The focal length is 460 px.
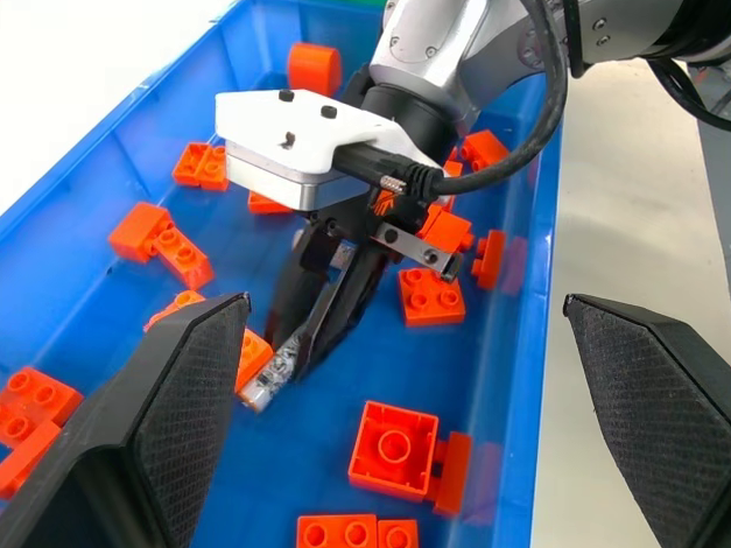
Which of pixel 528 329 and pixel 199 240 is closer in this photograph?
pixel 528 329

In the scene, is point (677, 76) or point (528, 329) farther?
point (677, 76)

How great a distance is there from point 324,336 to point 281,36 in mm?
251

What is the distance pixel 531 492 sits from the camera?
13.3cm

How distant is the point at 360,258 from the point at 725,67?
196 mm

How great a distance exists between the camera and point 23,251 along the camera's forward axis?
19.8cm

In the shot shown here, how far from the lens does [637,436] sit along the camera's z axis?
7.4 cm

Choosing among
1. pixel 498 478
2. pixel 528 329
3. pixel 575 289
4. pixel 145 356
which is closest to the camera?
pixel 145 356

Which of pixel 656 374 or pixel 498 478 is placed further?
pixel 498 478

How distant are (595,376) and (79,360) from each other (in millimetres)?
224

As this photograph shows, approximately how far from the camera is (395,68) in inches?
7.24

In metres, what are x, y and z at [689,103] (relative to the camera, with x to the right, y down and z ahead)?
(0.166, -0.088, 0.230)

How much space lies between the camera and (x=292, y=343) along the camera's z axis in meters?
0.205

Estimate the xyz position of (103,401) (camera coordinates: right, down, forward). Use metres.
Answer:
(-0.035, 0.017, 0.060)

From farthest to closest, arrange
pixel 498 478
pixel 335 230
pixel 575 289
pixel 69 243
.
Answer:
1. pixel 575 289
2. pixel 69 243
3. pixel 335 230
4. pixel 498 478

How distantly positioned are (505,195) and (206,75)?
0.673 feet

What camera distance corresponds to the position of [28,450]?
0.585ft

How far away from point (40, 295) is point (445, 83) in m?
0.205

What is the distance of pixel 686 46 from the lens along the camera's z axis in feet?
0.645

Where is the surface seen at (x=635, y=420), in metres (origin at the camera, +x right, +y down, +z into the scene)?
(0.045, 0.024, 0.075)

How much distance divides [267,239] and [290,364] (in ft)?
0.286

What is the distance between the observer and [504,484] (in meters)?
0.135

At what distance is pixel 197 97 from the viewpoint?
0.289 m
